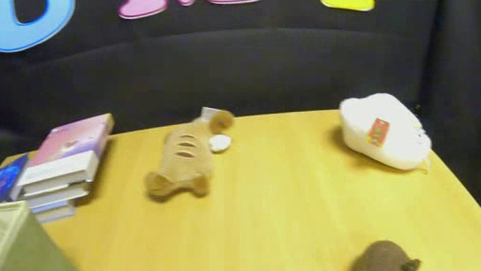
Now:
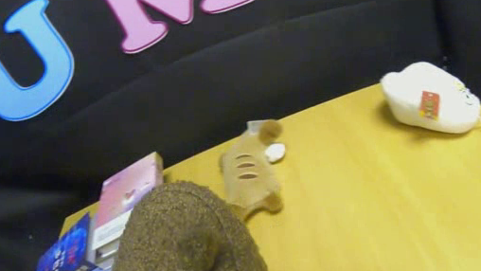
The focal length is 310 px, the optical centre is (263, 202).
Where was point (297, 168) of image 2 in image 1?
[236, 162]
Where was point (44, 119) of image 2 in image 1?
[24, 57]
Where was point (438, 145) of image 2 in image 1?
[377, 175]
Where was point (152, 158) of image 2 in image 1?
[104, 118]
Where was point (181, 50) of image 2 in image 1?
[171, 28]
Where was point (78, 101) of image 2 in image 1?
[60, 49]
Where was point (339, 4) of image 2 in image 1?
[334, 26]
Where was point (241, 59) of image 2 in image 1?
[223, 51]
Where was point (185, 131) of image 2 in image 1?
[145, 103]
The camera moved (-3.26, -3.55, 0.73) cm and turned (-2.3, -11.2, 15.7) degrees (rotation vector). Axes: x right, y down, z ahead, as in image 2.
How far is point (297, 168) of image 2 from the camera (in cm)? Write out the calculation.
Same point in image 1: (236, 162)
Lens distortion: too large to triangulate
Depth: about 60.7 cm
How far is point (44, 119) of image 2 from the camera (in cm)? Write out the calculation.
Same point in image 1: (24, 57)
Lens distortion: too large to triangulate
Depth: about 64.1 cm
